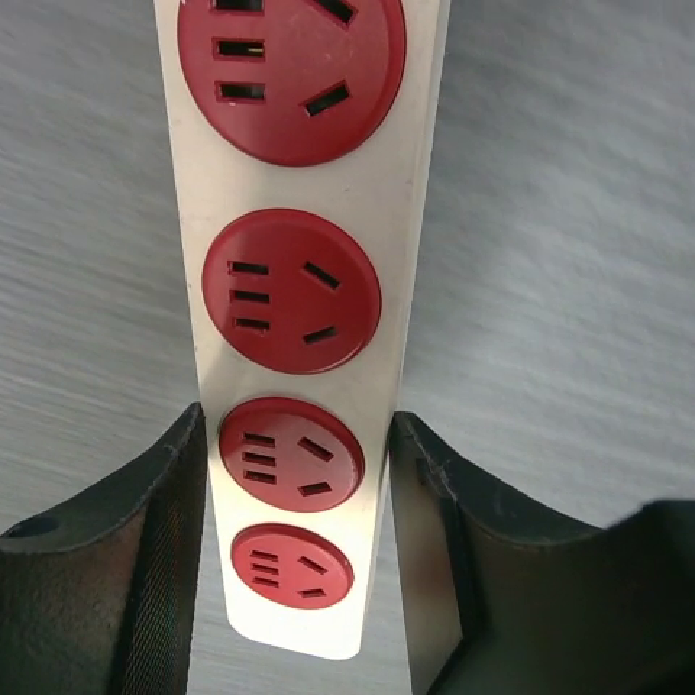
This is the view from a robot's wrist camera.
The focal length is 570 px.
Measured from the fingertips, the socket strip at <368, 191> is 2.7 inches away.
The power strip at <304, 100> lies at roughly 3.5 inches from the camera.
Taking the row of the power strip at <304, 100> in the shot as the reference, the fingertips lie below it.
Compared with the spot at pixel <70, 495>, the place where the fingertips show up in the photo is higher.
